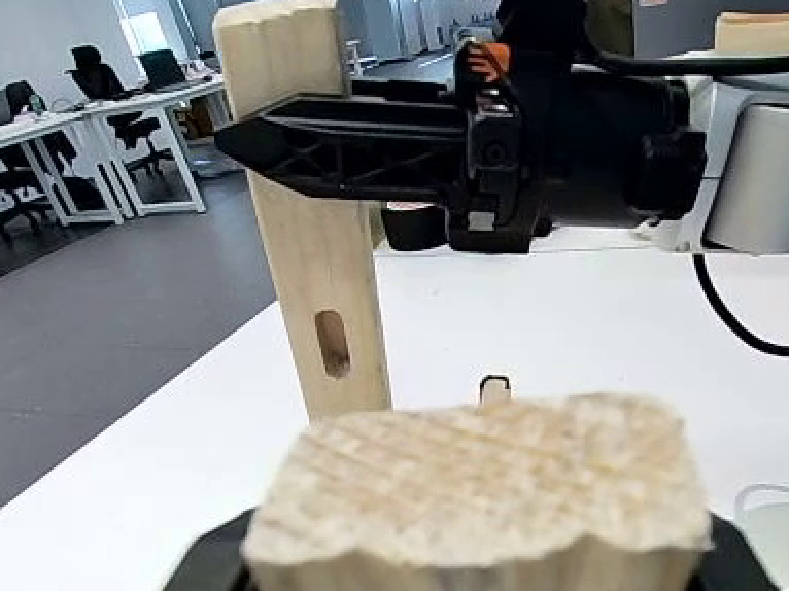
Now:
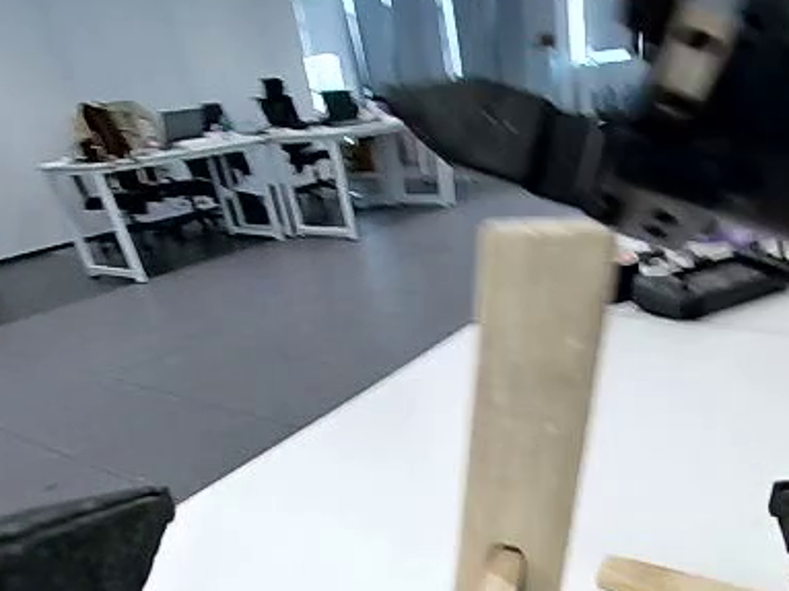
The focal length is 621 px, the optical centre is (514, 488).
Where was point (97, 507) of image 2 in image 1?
on the gripper
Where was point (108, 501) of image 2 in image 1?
on the gripper
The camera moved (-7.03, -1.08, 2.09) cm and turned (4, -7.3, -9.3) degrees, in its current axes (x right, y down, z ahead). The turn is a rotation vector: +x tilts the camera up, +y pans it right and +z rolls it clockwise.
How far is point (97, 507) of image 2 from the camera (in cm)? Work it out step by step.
Match in image 1: it moves with the camera, so can't triangulate
Estimated depth ≈ 8.0 cm
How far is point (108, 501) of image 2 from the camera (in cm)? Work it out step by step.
Match in image 1: it moves with the camera, so can't triangulate
Estimated depth ≈ 8.3 cm
